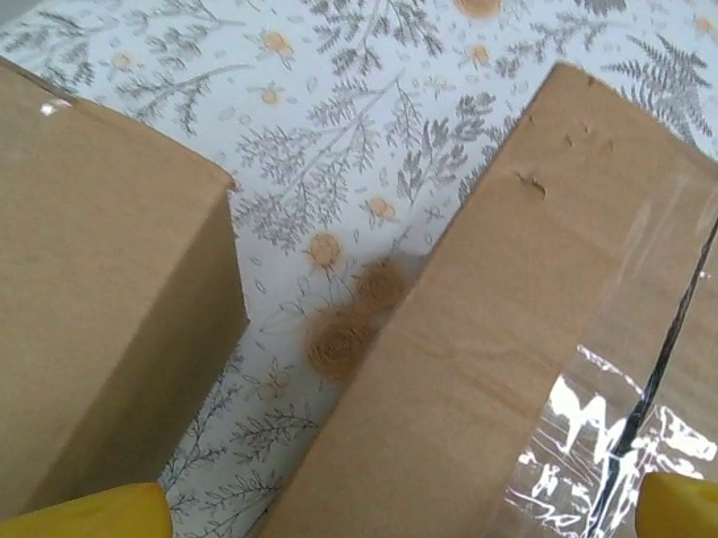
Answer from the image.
Tell me which way, left or right, the TCP should go for the cardboard box at 104,318.
left

How far away from the viewer does the cardboard box at 104,318 sit? Give it in inches. Round it.
5

in my own camera frame should I move up or down so I'm pointing straight at the cardboard box at 104,318
up

